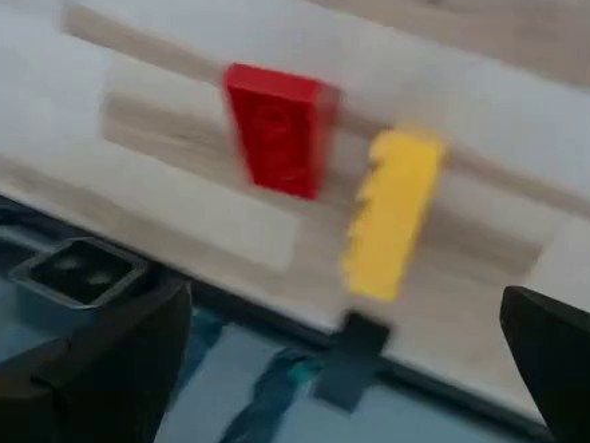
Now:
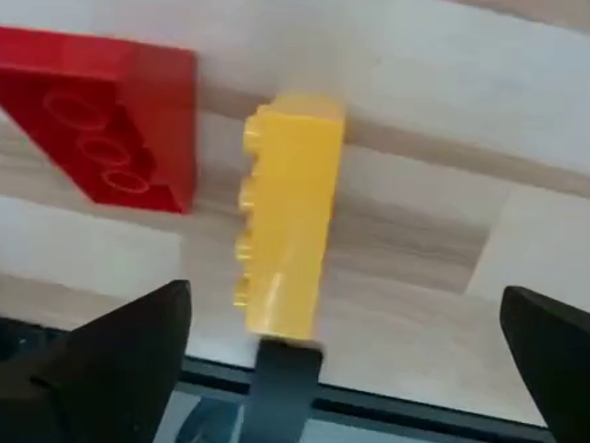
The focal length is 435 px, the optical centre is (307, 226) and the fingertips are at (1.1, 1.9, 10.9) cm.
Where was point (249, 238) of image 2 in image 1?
[364, 225]
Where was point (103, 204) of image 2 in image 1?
[260, 185]
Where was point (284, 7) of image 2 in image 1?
[410, 66]
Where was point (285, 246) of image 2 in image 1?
[385, 237]
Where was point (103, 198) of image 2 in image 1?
[262, 181]
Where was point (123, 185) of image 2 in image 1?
[280, 173]
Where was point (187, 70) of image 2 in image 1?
[335, 100]
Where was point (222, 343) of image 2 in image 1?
[317, 306]
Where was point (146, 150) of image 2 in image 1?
[306, 151]
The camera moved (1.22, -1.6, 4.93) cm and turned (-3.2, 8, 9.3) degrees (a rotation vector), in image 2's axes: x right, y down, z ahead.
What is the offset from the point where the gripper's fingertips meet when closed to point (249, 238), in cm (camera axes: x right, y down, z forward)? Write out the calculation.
In image 1: (364, 225)
Lens distortion: small
With the camera's turn undone = (364, 225) rotated by (3.2, -8, -9.3) degrees = (300, 197)
Disparity in x = 300 - 249 = 51 px
Pixels from centre = 300 - 307 = -7 px
Depth = (focal length × move right - pixels from centre × move ahead) / disparity = (435 × 1.22 - (-7) × 4.93) / 51 = (530.7 - (-34.51)) / 51 = 565.21 / 51 = 11.1 cm
Right of the camera = (x - centre x) × depth / focal length = (249 - 307) × 11.1 / 435 = -1.5 cm
Down from the camera = (y - centre y) × depth / focal length = (238 - 226) × 11.1 / 435 = 0.3 cm
From the fingertips = (right, down, depth) - fingertips = (-1.5, 0.3, 11.1) - (1.1, 1.9, 10.9) = (-2.6, -1.6, 0.2) cm
If I closed now, would that point be between the fingertips? maybe
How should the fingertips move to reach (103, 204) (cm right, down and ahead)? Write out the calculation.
In image 1: (260, 185)
Lens distortion: small
With the camera's turn undone = (260, 185) rotated by (3.2, -8, -9.3) degrees = (189, 172)
Disparity in x = 189 - 103 = 86 px
Pixels from centre = 189 - 307 = -118 px
Depth = (focal length × move right - pixels from centre × move ahead) / disparity = (435 × 1.22 - (-118) × 4.93) / 86 = (530.7 - (-581.74)) / 86 = 1112.44 / 86 = 12.9 cm
Right of the camera = (x - centre x) × depth / focal length = (103 - 307) × 12.9 / 435 = -6.0 cm
Down from the camera = (y - centre y) × depth / focal length = (204 - 226) × 12.9 / 435 = -0.7 cm
From the fingertips = (right, down, depth) - fingertips = (-6.0, -0.7, 12.9) - (1.1, 1.9, 10.9) = (-7.1, -2.6, 2.0) cm
If I closed now, would that point be between the fingertips? no
